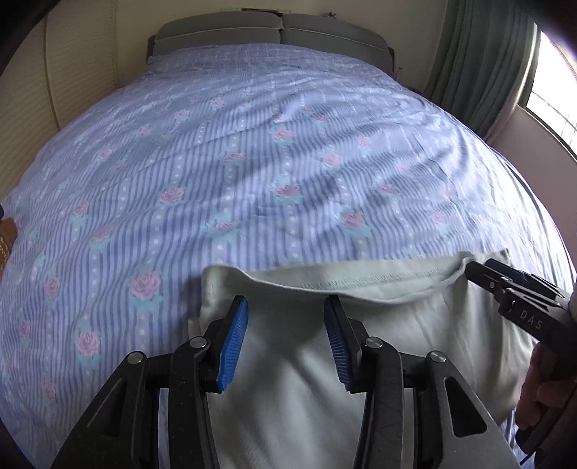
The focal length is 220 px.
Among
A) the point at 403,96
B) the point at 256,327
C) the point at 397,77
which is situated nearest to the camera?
the point at 256,327

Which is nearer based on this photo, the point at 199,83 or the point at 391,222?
the point at 391,222

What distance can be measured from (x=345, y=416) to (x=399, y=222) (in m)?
0.161

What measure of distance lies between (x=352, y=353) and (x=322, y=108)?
1.218ft

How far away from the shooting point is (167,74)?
0.641 meters

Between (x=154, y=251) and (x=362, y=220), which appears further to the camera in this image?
(x=362, y=220)

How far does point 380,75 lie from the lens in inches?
36.21

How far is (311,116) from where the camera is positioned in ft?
0.946

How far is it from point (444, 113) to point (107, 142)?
127.9 centimetres

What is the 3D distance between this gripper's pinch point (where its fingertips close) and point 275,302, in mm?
8

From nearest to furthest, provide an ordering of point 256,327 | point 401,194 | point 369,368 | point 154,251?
point 369,368, point 256,327, point 154,251, point 401,194

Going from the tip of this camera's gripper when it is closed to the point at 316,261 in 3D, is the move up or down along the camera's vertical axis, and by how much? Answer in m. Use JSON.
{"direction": "up", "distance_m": 0.024}

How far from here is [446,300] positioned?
0.466ft

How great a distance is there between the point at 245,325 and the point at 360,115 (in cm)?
37.9

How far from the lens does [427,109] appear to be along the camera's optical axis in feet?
2.077

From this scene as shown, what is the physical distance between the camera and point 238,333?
9.4cm

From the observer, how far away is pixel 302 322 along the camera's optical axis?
0.120m

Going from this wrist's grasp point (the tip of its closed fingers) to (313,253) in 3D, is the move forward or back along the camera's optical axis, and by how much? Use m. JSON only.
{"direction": "forward", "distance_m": 0.024}

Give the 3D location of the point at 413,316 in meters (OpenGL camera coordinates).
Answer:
(0.090, -0.050, -0.131)

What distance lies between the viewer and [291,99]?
335 mm

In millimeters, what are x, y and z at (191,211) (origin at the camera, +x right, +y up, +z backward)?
(-72, 26, -159)

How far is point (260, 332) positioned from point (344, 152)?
20.7 cm

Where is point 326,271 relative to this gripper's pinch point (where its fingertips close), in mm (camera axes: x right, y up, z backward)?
(27, 18, -9)

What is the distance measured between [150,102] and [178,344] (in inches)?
18.33

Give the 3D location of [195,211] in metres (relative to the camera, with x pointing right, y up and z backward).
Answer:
(-0.069, 0.026, -0.159)

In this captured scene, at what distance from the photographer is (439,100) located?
1.383 meters

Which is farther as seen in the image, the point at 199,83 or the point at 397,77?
the point at 397,77
